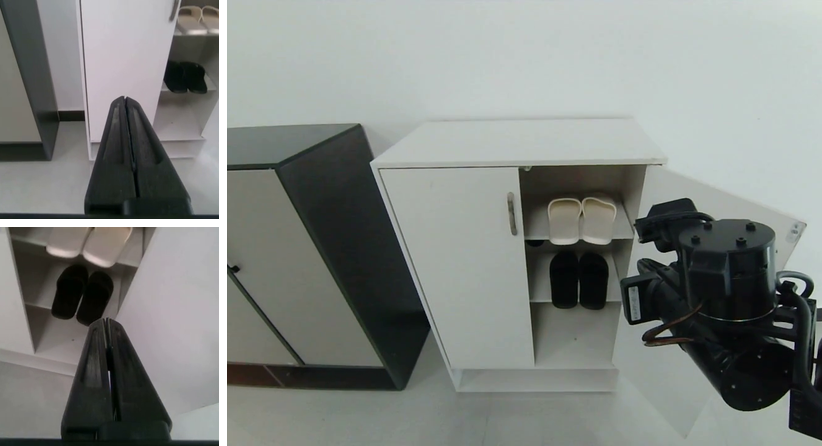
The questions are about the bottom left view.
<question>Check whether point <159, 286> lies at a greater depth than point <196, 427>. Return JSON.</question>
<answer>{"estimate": false}</answer>
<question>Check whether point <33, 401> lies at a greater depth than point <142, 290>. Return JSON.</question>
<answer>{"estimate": true}</answer>
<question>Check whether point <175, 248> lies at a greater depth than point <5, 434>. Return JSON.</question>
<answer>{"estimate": false}</answer>
